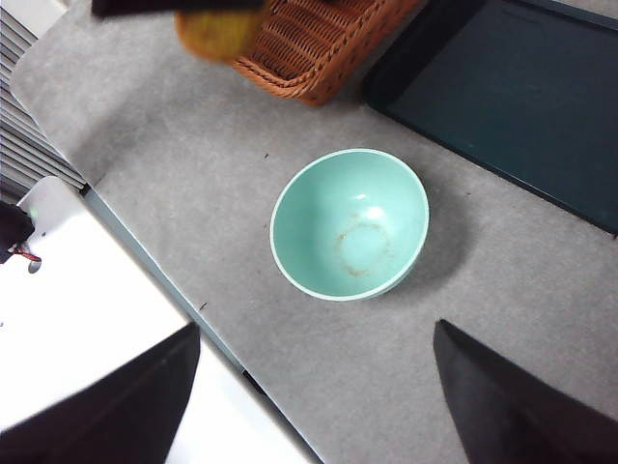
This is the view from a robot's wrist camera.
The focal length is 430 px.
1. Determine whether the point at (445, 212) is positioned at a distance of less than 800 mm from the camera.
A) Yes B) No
A) Yes
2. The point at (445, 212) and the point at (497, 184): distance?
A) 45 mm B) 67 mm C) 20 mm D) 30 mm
A) 45 mm
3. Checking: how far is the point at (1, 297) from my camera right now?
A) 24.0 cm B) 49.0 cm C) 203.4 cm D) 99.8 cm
B) 49.0 cm
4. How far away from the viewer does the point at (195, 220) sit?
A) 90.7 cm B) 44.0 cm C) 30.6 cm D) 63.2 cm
B) 44.0 cm
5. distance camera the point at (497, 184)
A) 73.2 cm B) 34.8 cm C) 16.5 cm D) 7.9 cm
B) 34.8 cm
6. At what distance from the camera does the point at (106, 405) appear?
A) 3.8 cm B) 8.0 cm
B) 8.0 cm
